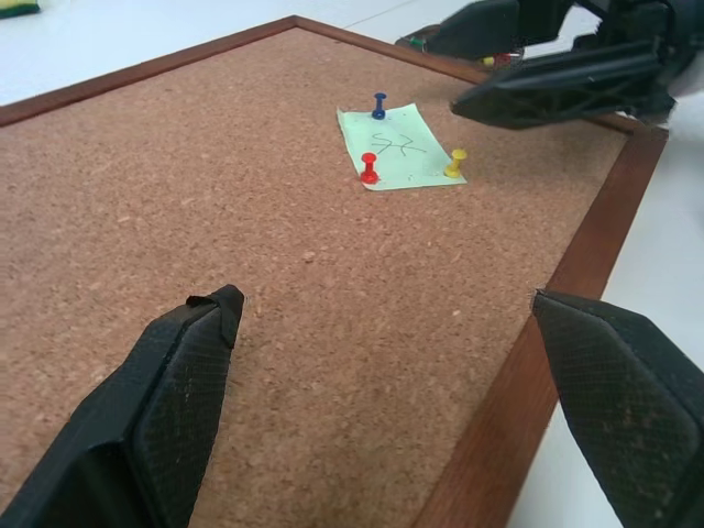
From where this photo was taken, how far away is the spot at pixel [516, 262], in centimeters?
17.1 centimeters
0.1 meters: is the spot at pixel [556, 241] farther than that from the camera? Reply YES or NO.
YES
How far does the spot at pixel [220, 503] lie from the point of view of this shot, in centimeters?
10.4 centimeters
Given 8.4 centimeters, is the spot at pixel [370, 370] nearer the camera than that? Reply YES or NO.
NO
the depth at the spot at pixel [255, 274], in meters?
0.156 meters
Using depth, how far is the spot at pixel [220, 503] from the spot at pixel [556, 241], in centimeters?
15.7 centimeters
